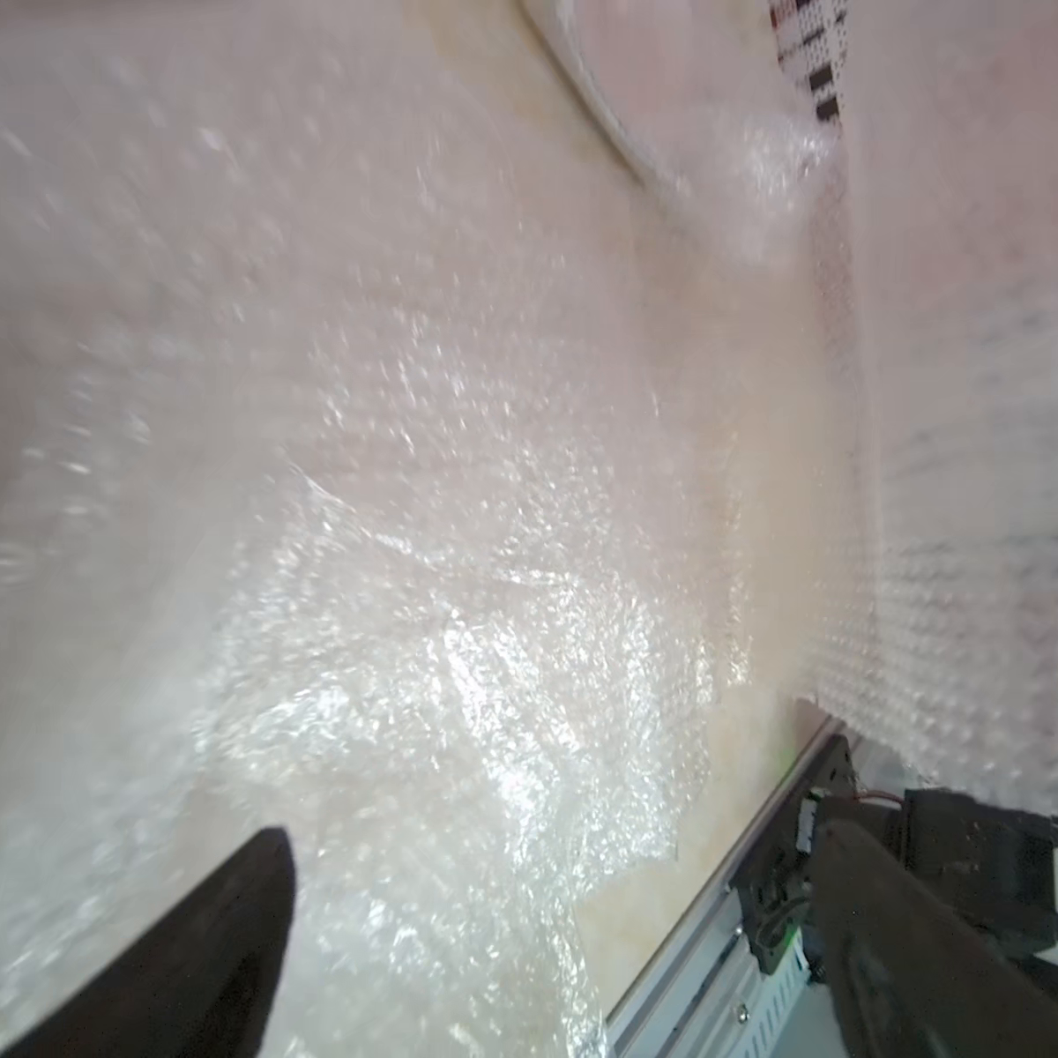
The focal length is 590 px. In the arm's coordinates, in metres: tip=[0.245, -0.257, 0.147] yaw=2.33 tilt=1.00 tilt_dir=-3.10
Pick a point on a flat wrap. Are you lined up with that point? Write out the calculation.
Flat wrap: at (428, 593)
Spot straight below the gripper: (246, 764)
Error right in the image ≈ 0.062 m
Error up in the image ≈ 0.054 m
Image right, in the arm's axes = (cos(yaw), sin(yaw)) = (cos(2.33), sin(2.33)) = (-0.688, 0.725)
Image up, in the arm's axes = (-sin(yaw), cos(yaw)) = (-0.725, -0.688)
Move = error right × image right + error up × image up = 0.062 × (-0.688, 0.725) + 0.054 × (-0.725, -0.688) = (-0.082, 0.008) m
New position = tip + move = (0.245, -0.257) + (-0.082, 0.008) = (0.163, -0.249) m
Distance to move = √((-0.082)² + 0.008²) = 0.082 m
Lined up (within 0.02 m)? 0.082 ≥ 0.02, so no
